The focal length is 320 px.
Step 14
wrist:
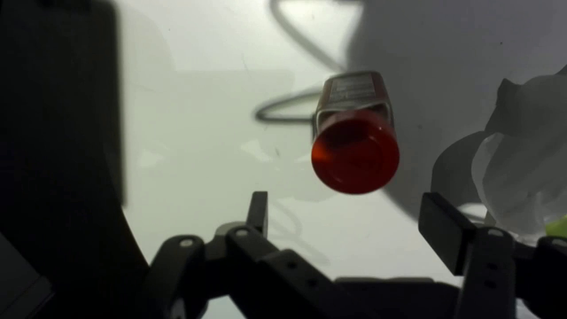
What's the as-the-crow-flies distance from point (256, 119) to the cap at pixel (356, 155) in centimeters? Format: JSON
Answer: {"estimate_cm": 14.1}
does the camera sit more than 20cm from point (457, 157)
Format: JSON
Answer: {"estimate": true}
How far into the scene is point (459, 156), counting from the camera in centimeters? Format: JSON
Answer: {"estimate_cm": 26.2}
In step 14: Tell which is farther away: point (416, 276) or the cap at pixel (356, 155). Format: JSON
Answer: {"estimate": "point (416, 276)"}
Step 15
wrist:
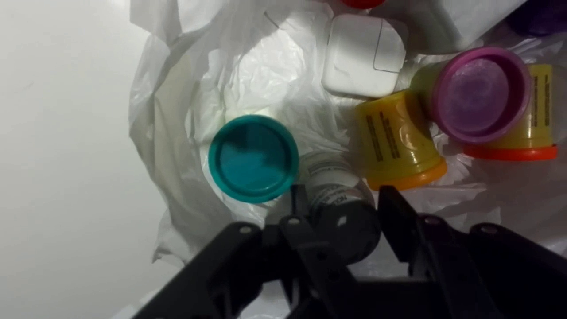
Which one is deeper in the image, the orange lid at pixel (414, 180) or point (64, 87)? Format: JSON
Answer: {"estimate": "point (64, 87)"}
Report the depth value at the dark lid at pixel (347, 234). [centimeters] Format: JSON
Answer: {"estimate_cm": 15.6}
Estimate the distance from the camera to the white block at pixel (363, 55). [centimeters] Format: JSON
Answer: {"estimate_cm": 18.9}
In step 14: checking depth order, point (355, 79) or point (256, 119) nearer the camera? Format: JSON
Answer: {"estimate": "point (355, 79)"}
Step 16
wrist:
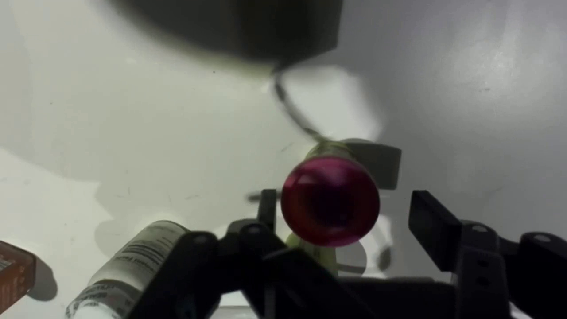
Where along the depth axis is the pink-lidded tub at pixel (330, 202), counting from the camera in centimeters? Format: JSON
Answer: {"estimate_cm": 16.7}
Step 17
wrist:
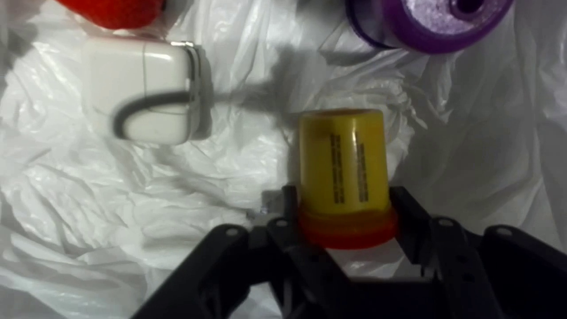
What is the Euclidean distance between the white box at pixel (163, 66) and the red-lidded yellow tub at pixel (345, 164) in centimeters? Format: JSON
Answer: {"estimate_cm": 8.5}
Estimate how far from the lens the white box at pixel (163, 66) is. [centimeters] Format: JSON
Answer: {"estimate_cm": 13.5}
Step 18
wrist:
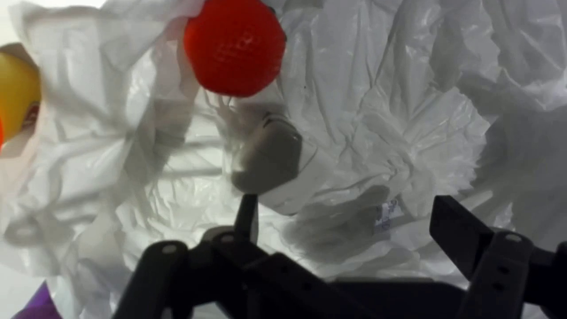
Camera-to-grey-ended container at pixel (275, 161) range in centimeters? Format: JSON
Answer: {"estimate_cm": 16.4}
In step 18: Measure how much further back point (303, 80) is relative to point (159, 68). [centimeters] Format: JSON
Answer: {"estimate_cm": 3.9}
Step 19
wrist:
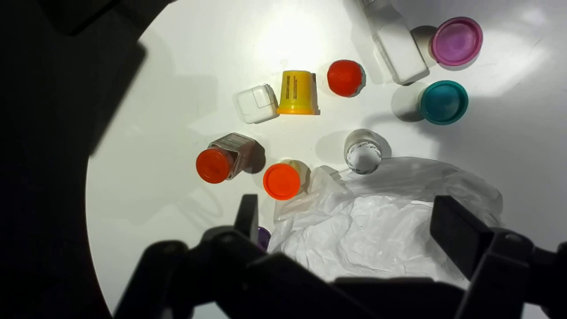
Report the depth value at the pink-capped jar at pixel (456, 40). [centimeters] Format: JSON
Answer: {"estimate_cm": 35.8}
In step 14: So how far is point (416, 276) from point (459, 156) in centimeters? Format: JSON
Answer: {"estimate_cm": 13.7}
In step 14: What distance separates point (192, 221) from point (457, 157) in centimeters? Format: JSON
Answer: {"estimate_cm": 26.9}
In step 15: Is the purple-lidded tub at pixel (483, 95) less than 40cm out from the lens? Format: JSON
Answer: {"estimate": true}
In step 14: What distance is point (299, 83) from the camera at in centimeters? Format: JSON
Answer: {"estimate_cm": 26.0}
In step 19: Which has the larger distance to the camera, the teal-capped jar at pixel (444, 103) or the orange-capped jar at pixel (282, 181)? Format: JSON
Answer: {"estimate": "orange-capped jar"}
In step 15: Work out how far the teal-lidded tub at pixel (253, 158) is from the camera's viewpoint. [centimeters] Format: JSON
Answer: {"estimate_cm": 18.5}
